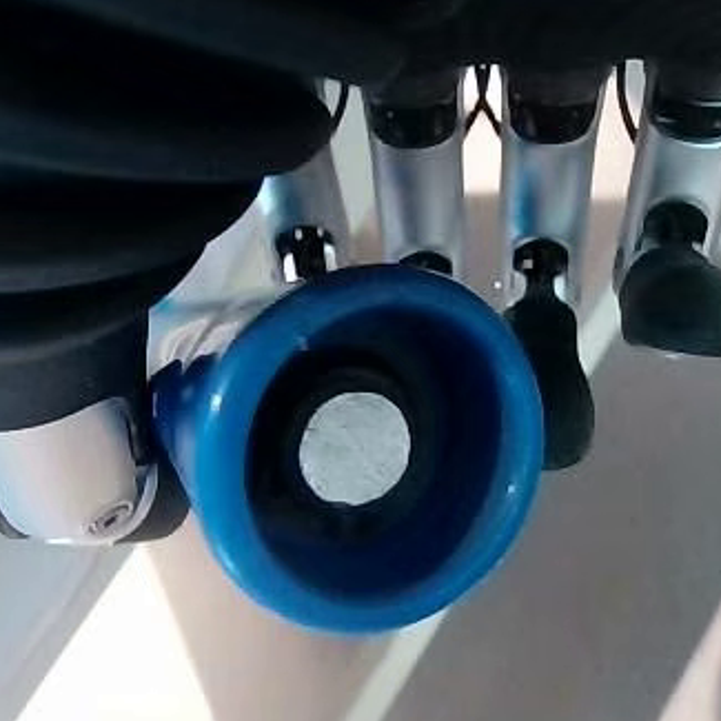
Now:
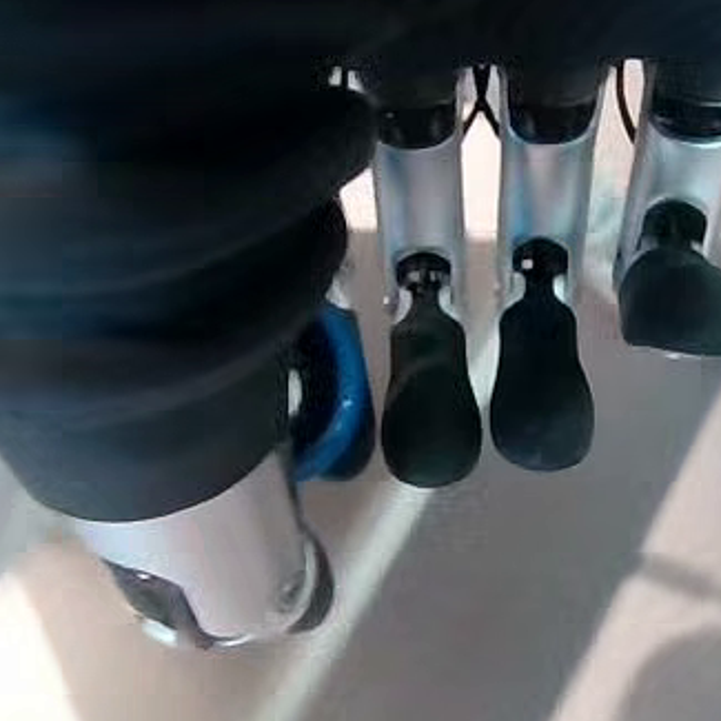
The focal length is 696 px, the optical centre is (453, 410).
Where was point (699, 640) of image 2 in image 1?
out of view
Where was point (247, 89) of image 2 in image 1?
on the gripper
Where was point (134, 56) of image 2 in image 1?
on the gripper
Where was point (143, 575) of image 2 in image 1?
moved
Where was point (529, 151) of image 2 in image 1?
on the gripper
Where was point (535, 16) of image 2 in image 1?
on the gripper
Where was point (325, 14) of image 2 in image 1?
on the gripper
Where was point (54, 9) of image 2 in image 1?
on the gripper
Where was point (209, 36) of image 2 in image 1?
on the gripper
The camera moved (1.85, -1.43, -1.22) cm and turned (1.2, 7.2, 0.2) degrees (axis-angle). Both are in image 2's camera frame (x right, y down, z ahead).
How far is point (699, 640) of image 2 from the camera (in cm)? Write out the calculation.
Match in image 1: out of view, so can't triangulate
Depth ≈ 53.9 cm
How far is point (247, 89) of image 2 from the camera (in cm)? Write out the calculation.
Match in image 1: it moves with the camera, so can't triangulate
Depth ≈ 6.5 cm
